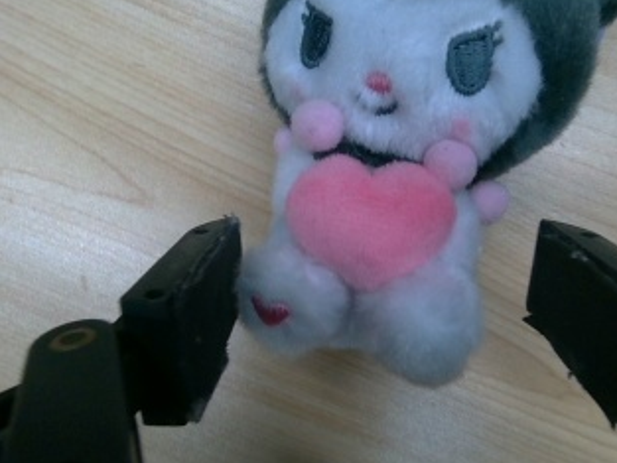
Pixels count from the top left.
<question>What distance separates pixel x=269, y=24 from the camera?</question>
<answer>91 mm</answer>
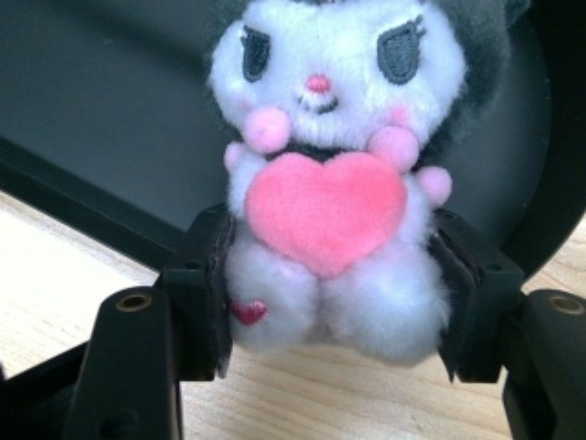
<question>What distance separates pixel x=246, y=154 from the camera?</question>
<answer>88 mm</answer>
